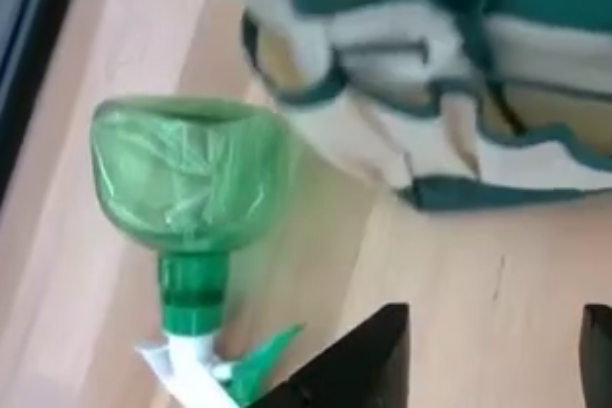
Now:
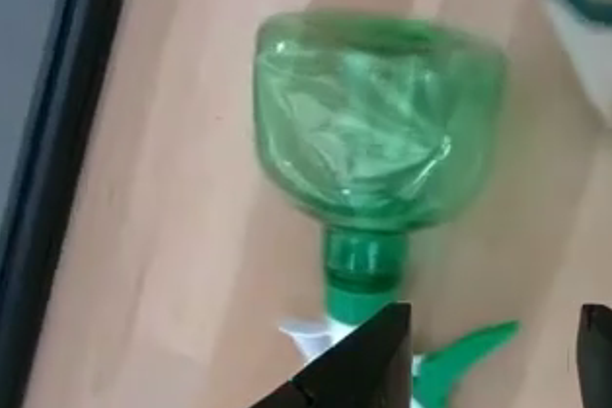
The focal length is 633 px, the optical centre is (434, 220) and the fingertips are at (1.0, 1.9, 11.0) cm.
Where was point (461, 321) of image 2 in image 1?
[272, 329]
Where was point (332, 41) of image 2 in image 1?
[147, 112]
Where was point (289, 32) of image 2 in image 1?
[115, 105]
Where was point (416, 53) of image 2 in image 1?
[209, 121]
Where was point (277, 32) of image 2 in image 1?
[108, 106]
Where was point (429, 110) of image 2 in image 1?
[220, 160]
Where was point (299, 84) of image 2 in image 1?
[126, 144]
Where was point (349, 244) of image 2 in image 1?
[176, 268]
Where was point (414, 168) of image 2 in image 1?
[211, 202]
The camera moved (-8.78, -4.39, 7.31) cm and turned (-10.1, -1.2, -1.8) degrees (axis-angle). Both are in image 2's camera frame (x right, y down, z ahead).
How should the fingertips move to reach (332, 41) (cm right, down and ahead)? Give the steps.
Same point in image 1: (147, 112)
Lens distortion: small
Corrected for the turn = (147, 112) rotated by (10.1, 1.2, 1.8) degrees = (155, -15)
Parallax in x = 155 - 332 = -177 px
Pixels from centre = 155 - 434 = -279 px
Depth = (focal length * move right - pixels from centre * move ahead) / parallax = (633 * (-8.78) - (-279) * 7.31) / (-177) = (-5557.74 - (-2039.49)) / (-177) = -3518.25 / (-177) = 19.9 cm
Right of the camera = (x - centre x) * depth / focal length = (332 - 434) * 19.9 / 633 = -3.2 cm
Down from the camera = (y - centre y) * depth / focal length = (41 - 220) * 19.9 / 633 = -5.6 cm
Offset = (right, down, depth) - fingertips = (-3.2, -5.6, 19.9) - (1.0, 1.9, 11.0) = (-4.2, -7.5, 8.9) cm
Between the fingers? no
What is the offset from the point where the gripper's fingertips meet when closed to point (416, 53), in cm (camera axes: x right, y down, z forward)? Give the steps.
Same point in image 1: (209, 121)
Lens distortion: small
Corrected for the turn = (209, 121) rotated by (10.1, 1.2, 1.8) degrees = (219, -4)
Parallax in x = 219 - 416 = -197 px
Pixels from centre = 219 - 434 = -215 px
Depth = (focal length * move right - pixels from centre * move ahead) / parallax = (633 * (-8.78) - (-215) * 7.31) / (-197) = (-5557.74 - (-1571.65)) / (-197) = -3986.09 / (-197) = 20.2 cm
Right of the camera = (x - centre x) * depth / focal length = (416 - 434) * 20.2 / 633 = -0.6 cm
Down from the camera = (y - centre y) * depth / focal length = (53 - 220) * 20.2 / 633 = -5.3 cm
Offset = (right, down, depth) - fingertips = (-0.6, -5.3, 20.2) - (1.0, 1.9, 11.0) = (-1.6, -7.2, 9.2) cm
Between the fingers? no
